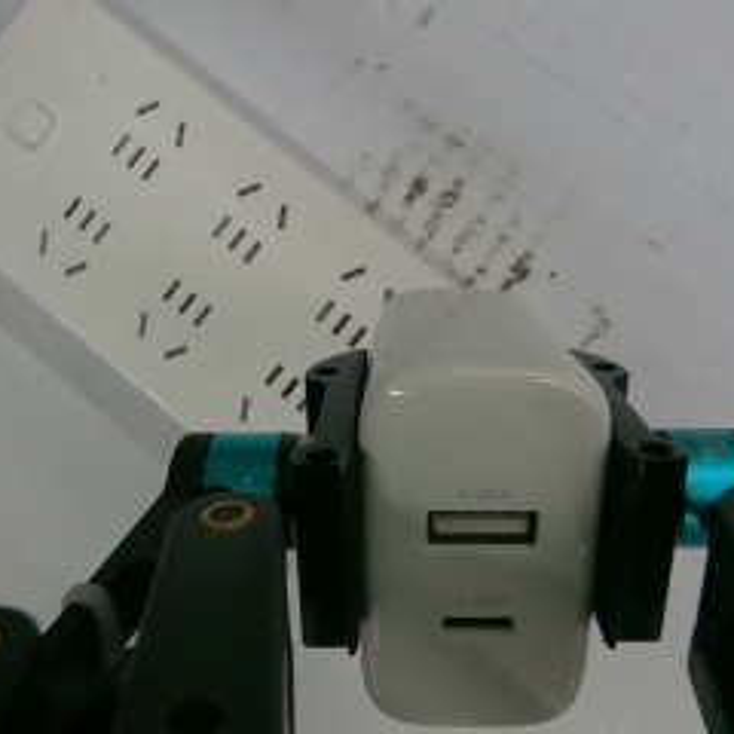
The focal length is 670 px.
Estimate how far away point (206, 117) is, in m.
0.207
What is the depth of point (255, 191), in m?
0.206
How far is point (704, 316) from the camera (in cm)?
22.5
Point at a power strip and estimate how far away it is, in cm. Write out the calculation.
Pixel: (93, 169)
Edge pixels: (78, 334), (249, 126)
Size in pixels = √((249 − 78)² + (334 − 126)²) = 269 px
Physical size ≈ 8.5 cm
Distance from the camera = focal length × physical size / size in pixels = 670 × 8.5 / 269 = 21.2 cm
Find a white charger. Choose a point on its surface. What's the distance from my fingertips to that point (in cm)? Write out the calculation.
Where the fingertips would meet: pixel (443, 405), depth ≈ 11.2 cm
White charger: pixel (484, 417), depth ≈ 7.7 cm
Ahead = object depth − fingertip depth = 7.7 − 11.2 = -3.5 cm
Right of the fingertips ≈ 0.2 cm
Down from the fingertips ≈ -0.1 cm
Distance = √(ahead² + right² + down²) = √((-3.5)² + 0.2² + (-0.1)²) = 3.5 cm
